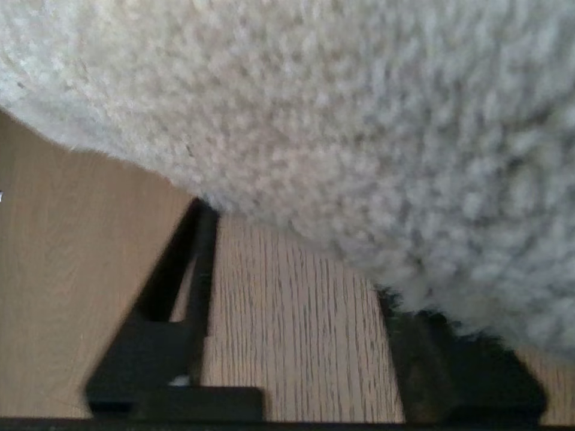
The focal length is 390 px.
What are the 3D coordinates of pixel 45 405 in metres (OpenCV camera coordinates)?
(-0.249, 0.196, 0.378)

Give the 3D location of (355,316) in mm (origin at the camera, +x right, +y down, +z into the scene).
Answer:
(39, 58, 224)

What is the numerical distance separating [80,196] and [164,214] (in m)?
0.131

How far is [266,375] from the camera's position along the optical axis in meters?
0.249

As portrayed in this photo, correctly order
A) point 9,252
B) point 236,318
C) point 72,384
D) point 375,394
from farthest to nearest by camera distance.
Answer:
point 9,252 → point 72,384 → point 236,318 → point 375,394

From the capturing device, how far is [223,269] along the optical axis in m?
0.277

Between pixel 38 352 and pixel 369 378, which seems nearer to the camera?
pixel 369 378

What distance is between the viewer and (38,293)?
406mm

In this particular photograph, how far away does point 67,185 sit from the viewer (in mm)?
399

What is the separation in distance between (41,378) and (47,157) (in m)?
0.244

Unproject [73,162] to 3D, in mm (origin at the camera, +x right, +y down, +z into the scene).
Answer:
(-228, -57, 397)

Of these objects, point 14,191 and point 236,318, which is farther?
point 14,191

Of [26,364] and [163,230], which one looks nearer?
[163,230]

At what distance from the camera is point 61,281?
38.4cm

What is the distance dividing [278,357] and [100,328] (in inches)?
7.60

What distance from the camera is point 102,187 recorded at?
36.5 cm

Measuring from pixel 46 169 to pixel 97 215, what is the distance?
123 millimetres

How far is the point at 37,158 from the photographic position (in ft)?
1.440

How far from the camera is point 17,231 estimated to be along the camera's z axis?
0.443 meters

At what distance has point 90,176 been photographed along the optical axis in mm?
378

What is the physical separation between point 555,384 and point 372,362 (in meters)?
0.082

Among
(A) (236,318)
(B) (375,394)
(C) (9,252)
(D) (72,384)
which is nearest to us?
(B) (375,394)

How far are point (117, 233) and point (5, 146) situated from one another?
0.282 m
